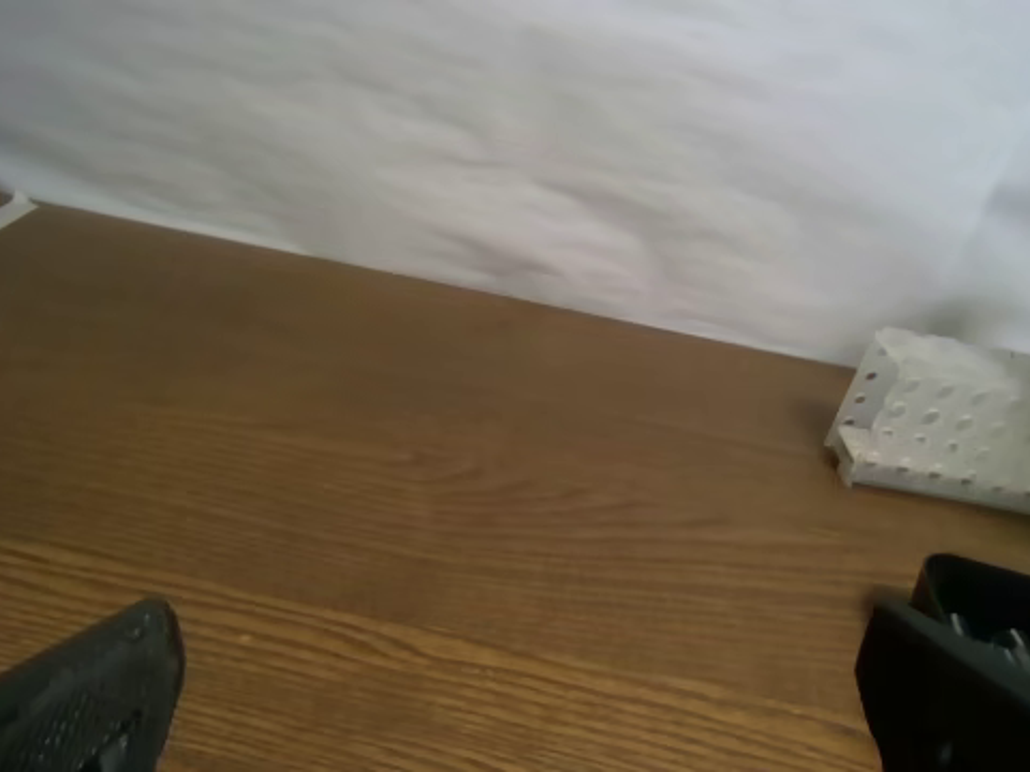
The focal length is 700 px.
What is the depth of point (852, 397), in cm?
45.4
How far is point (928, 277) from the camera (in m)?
0.584
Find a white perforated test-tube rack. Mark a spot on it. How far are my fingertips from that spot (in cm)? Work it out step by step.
Where the fingertips would meet: pixel (516, 645), depth: about 9.6 cm
White perforated test-tube rack: pixel (1009, 429), depth: about 43.8 cm
Ahead = object depth - fingertip depth = 43.8 - 9.6 = 34.2 cm
Right of the fingertips: about 31.4 cm
Down from the fingertips: about -0.9 cm
Straight-line distance = sqrt(ahead^2 + right^2 + down^2) = sqrt(34.2^2 + 31.4^2 + (-0.9)^2) = 46.4 cm
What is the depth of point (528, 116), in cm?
56.3
